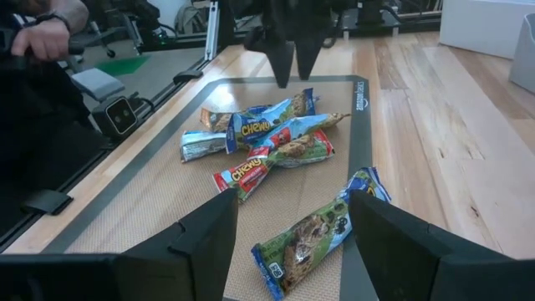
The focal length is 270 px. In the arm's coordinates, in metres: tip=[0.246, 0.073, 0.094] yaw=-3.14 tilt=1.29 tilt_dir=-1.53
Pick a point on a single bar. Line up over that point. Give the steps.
Single bar: pixel (322, 230)
Spot straight below the gripper: below the picture
Error right in the picture: about 0.021 m
Error up in the picture: about 0.052 m
Picture right, in the arm's axes = (cos(yaw), sin(yaw)) = (cos(-3.14), sin(-3.14)) = (-1.000, -0.002)
Picture up, in the arm's axes = (-sin(yaw), cos(yaw)) = (0.002, -1.000)
Move = error right * picture right + error up * picture up = 0.021 * (-1.000, -0.002) + 0.052 * (0.002, -1.000) = (-0.021, -0.052) m
Target = tip + move = (0.246, 0.073) + (-0.021, -0.052) = (0.225, 0.021) m
Length of the move = sqrt((-0.021)^2 + (-0.052)^2) = 0.056 m
Lined up to begin with (within 0.02 m)? 0.056 >= 0.02, so no
